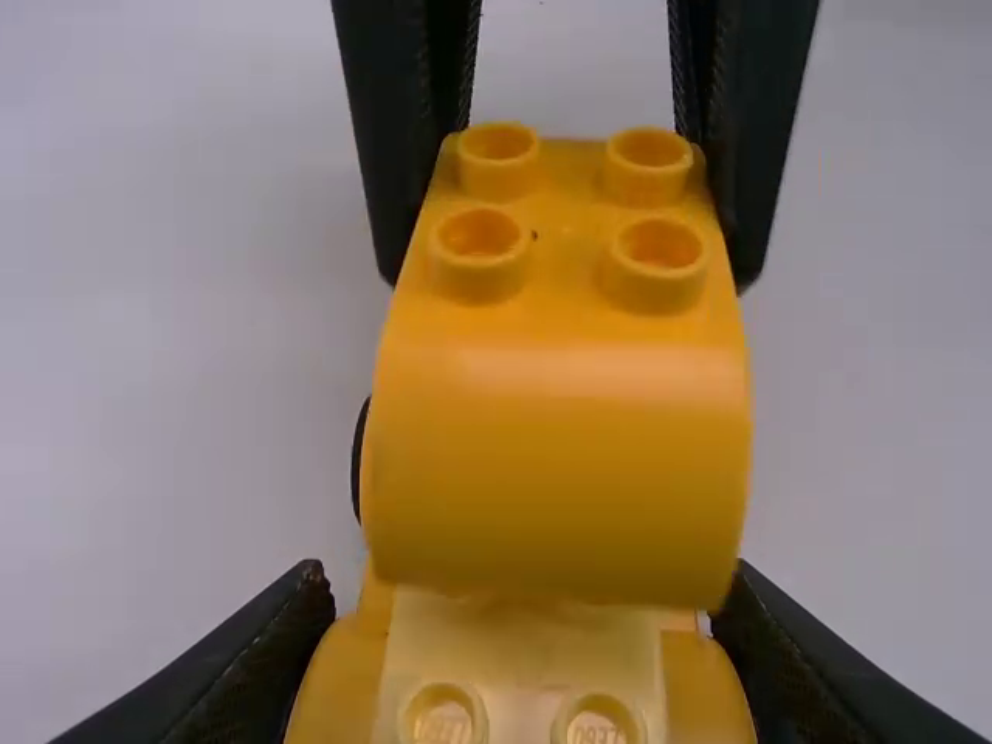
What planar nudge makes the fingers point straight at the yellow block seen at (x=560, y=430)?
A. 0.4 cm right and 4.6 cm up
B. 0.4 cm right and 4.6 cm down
A. 0.4 cm right and 4.6 cm up
